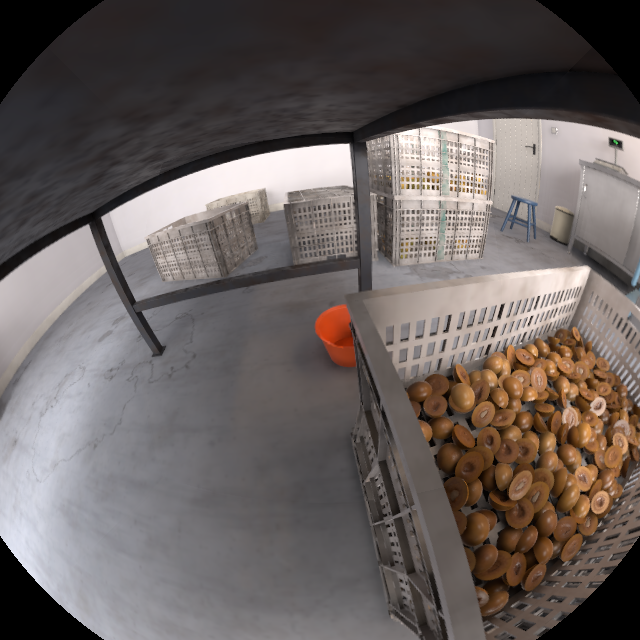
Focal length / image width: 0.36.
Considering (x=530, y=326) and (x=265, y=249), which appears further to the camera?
(x=265, y=249)

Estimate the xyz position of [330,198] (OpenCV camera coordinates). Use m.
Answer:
(0.048, -0.554, 0.963)

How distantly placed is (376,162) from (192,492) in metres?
1.442

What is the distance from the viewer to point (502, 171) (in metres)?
2.092

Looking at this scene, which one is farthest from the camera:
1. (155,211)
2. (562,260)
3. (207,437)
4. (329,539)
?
(155,211)

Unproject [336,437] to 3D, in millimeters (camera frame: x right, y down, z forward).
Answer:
(37, 261, 471)

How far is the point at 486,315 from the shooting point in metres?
0.280

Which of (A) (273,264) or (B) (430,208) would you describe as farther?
(A) (273,264)

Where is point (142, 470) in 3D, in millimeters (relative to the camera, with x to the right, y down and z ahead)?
(-464, 393, 390)

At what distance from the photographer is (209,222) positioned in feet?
3.420

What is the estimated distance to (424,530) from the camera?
0.080 meters

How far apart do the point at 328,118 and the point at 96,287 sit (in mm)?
2991

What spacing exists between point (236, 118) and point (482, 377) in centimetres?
51.2

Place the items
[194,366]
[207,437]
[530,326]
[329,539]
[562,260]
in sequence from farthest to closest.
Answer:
[562,260]
[194,366]
[207,437]
[530,326]
[329,539]

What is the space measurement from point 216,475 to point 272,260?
1162 millimetres

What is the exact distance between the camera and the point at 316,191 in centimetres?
129.7

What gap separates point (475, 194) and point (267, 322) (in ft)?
3.927

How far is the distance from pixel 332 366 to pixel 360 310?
43.7 centimetres

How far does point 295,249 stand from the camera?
1093 millimetres

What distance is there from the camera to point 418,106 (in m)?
0.178

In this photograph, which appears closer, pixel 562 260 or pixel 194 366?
pixel 194 366

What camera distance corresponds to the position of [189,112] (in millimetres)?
134

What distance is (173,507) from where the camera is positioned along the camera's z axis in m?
0.328
